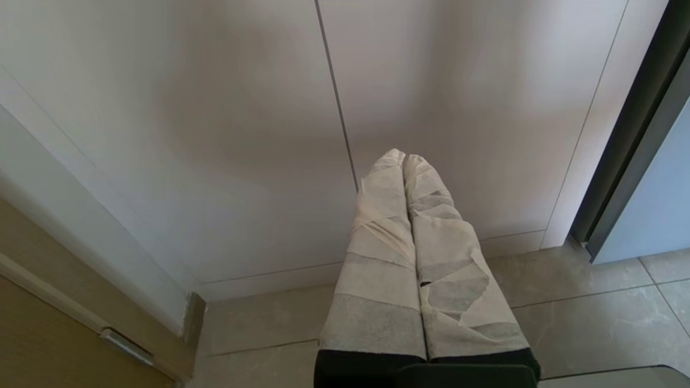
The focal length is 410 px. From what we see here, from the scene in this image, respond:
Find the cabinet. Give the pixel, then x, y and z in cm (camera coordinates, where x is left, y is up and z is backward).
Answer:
(453, 73), at (-17.3, 19.3, -65.2)

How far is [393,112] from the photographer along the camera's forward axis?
0.700 meters

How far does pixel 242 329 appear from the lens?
42.03 inches

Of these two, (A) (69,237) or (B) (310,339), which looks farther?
(B) (310,339)

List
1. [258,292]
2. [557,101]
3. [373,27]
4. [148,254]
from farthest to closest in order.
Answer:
[258,292] > [148,254] > [557,101] > [373,27]

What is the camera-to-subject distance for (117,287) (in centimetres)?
76.7

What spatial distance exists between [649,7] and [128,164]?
873 millimetres

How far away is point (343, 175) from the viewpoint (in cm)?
80.2

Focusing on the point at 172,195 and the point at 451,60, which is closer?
the point at 451,60

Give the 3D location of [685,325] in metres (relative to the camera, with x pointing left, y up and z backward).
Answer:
(-0.803, -0.311, -0.936)

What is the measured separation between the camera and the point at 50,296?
24.74 inches

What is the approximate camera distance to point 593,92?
2.347 feet

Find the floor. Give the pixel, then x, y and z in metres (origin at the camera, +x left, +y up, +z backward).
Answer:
[654,298], at (-0.764, -0.259, -0.984)

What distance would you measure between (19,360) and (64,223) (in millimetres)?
200

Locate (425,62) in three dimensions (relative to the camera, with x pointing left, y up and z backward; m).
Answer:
(-0.124, 0.204, -0.632)

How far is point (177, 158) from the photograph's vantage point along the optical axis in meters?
0.722

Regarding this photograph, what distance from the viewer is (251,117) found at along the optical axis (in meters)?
0.677

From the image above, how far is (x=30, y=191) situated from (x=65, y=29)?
24.2cm

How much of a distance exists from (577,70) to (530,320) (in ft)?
2.026
